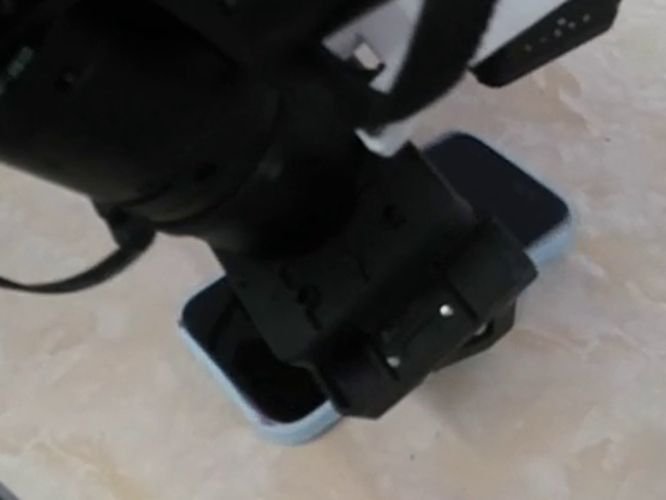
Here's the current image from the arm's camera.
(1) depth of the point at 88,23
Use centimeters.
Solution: About 15cm.
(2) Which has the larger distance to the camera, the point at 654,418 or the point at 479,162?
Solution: The point at 479,162.
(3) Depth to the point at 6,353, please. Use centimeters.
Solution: About 33cm.
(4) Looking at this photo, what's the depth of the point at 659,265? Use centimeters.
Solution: About 33cm.
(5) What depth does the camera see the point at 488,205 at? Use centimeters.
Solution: About 34cm.
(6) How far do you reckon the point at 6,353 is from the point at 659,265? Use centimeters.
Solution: About 26cm.
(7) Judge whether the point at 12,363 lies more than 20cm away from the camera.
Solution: Yes.
